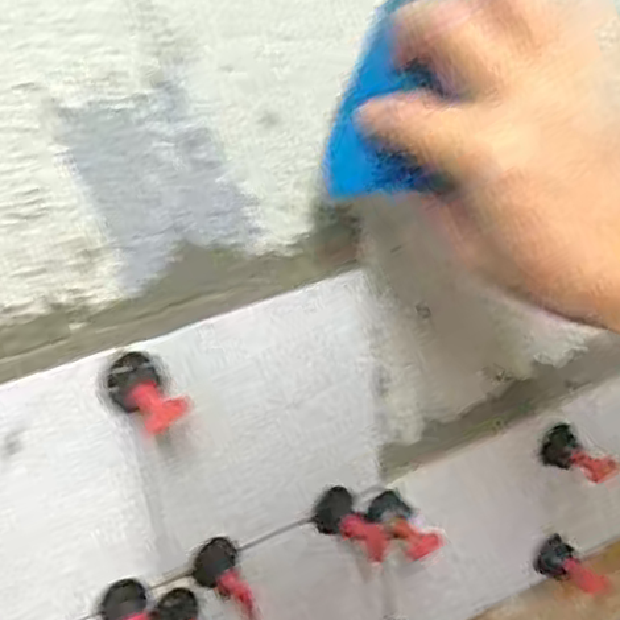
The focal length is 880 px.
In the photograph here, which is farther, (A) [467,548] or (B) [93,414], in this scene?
(A) [467,548]

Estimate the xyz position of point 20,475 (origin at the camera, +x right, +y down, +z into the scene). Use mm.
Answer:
(-141, 80, 411)

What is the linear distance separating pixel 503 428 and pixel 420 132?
1.143 ft

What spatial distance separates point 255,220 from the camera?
0.466 m

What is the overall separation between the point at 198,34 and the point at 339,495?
0.279 m

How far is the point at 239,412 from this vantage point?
487mm

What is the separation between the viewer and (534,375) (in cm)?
63.5

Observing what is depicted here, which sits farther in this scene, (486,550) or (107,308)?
(486,550)

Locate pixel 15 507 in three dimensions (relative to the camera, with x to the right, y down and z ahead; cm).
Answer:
(-14.5, 9.7, 41.6)

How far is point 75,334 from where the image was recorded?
43.4cm

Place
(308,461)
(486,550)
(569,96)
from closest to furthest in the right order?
(569,96) < (308,461) < (486,550)

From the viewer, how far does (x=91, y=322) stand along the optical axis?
43.6cm

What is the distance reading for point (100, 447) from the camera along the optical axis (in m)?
0.429

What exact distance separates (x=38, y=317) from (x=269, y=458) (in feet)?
0.532

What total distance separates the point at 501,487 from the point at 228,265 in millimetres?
313

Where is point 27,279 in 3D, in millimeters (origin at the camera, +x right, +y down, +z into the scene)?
(-134, -15, 409)

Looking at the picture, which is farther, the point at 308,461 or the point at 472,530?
the point at 472,530

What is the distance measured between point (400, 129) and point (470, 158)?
0.123 ft

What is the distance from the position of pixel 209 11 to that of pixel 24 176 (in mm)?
117

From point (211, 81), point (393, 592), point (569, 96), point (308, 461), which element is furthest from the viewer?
point (393, 592)

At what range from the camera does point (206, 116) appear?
433 mm

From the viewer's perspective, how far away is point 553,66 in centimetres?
32.0

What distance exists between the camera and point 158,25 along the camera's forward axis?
1.344 ft
